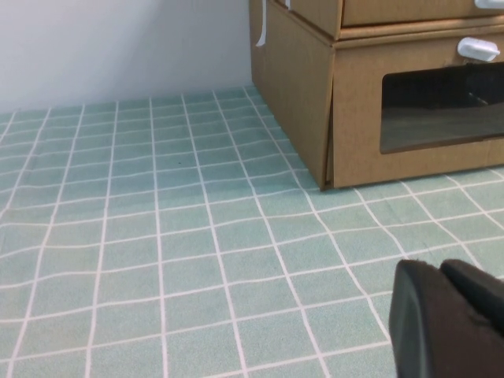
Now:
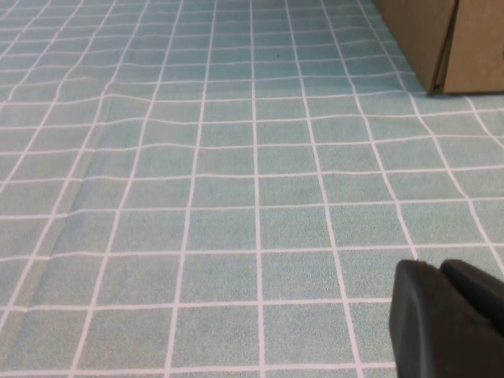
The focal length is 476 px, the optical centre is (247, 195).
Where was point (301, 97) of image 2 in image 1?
[204, 204]
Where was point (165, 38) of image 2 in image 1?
[65, 154]
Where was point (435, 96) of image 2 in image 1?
[328, 191]
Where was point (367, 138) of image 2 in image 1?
[269, 241]
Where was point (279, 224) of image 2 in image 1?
[188, 350]
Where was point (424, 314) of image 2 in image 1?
on the gripper
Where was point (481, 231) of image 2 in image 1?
[382, 329]
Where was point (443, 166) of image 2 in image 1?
[341, 262]
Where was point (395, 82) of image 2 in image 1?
[291, 180]
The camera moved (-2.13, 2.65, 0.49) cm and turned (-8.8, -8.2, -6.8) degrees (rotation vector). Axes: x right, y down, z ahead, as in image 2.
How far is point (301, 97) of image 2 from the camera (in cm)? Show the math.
Match in image 1: (204, 204)
Lens distortion: small
Without the rotation = (204, 204) rotated by (8.8, 8.2, 6.8) degrees = (276, 129)
Disparity in y = 129 − 97 = 32 px
Pixels from centre = 129 − 195 = -66 px
Depth = (focal length × move down − pixels from centre × move ahead) / disparity = (476 × 2.65 − (-66) × 0.49) / 32 = (1261.4 − (-32.34)) / 32 = 1293.74 / 32 = 40.4 cm
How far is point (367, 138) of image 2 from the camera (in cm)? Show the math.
Match in image 1: (269, 241)
Lens distortion: small
Without the rotation = (269, 241) rotated by (8.8, 8.2, 6.8) degrees = (337, 174)
Disparity in y = 174 − 138 = 36 px
Pixels from centre = 174 − 195 = -21 px
Depth = (focal length × move down − pixels from centre × move ahead) / disparity = (476 × 2.65 − (-21) × 0.49) / 36 = (1261.4 − (-10.29)) / 36 = 1271.69 / 36 = 35.3 cm
